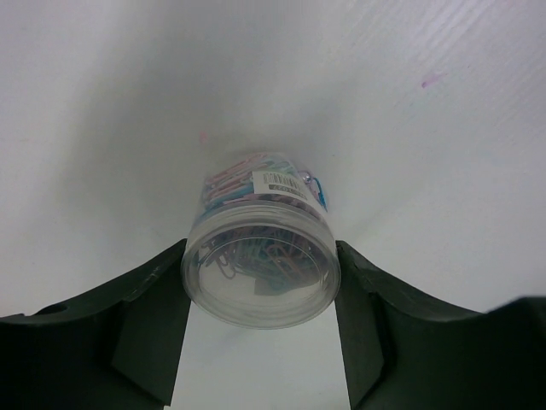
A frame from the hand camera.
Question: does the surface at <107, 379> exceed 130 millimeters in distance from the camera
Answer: No.

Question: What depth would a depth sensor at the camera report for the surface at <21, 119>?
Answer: 152 millimeters.

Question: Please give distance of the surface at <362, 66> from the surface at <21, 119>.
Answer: 156 millimeters.

